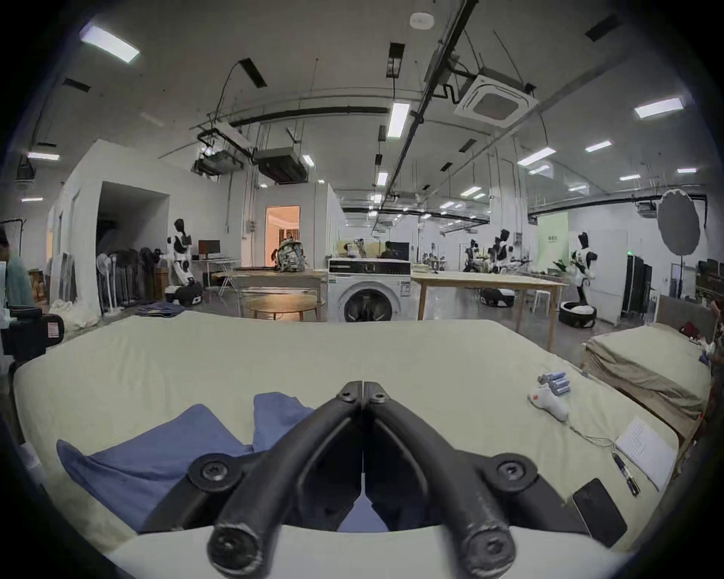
What's the camera's distance to pixel x=330, y=127? In m, please. Digits only.
5.82
what depth is pixel x=501, y=178 at
In m, please. Digits only.
5.20
Find the difference in distance from the camera, pixel x=477, y=371 versus pixel x=237, y=400. In m, please. Digits only.
0.15
How far does pixel x=193, y=194 lie from the point of view of this shot? In m, please. Digits only.
4.05
Depth reading at pixel x=442, y=365? In m, please. Digits only.
0.60
Tell me the distance from the viewpoint to pixel x=214, y=188. In m, please. Digits only.
4.84
